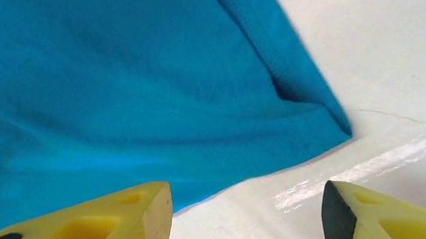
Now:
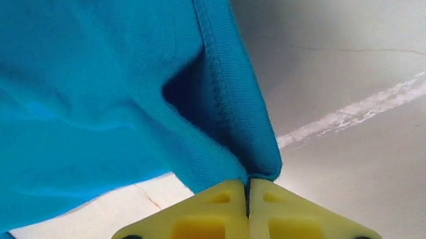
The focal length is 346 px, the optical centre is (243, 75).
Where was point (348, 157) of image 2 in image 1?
hidden
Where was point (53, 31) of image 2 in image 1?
[85, 91]
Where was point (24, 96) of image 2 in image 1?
[57, 146]
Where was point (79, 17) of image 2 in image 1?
[107, 79]
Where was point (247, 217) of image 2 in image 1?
on the gripper
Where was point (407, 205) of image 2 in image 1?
out of view
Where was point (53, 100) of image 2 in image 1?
[81, 149]
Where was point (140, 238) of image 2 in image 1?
on the gripper
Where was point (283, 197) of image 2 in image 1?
on the gripper
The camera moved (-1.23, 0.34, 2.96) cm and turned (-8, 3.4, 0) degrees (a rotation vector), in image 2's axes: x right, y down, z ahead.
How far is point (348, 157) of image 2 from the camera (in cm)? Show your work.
In image 1: hidden, so can't triangulate
Depth ≈ 15.7 cm
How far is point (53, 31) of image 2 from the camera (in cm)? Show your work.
In image 1: (85, 91)
Lens distortion: small
Without the rotation = (85, 91) rotated by (8, -3.4, 0) degrees = (59, 42)
Parallax in y = 42 - 31 = 11 px
Pixels from centre = 42 - 75 = -33 px
Depth = (focal length × move down - pixels from centre × move ahead) / parallax = (346 × 0.34 - (-33) × 2.96) / 11 = (117.64 - (-97.68)) / 11 = 215.32 / 11 = 19.6 cm
